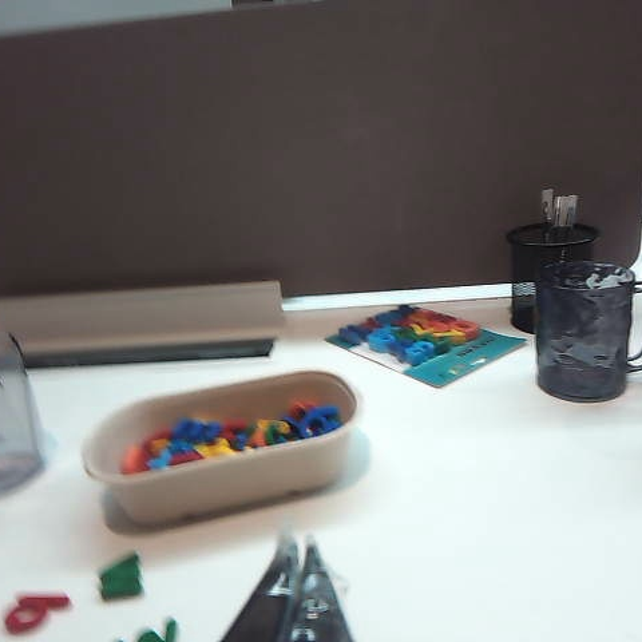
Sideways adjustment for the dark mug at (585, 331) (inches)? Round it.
7 in to the right.
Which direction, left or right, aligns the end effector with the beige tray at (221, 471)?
Left.
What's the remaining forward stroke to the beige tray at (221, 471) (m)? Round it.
0.21 m.
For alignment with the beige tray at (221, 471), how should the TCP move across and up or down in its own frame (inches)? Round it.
3 in to the left, then 8 in down.
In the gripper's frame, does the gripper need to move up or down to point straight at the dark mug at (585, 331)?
Down.
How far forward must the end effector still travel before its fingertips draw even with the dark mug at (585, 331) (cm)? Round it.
34 cm.
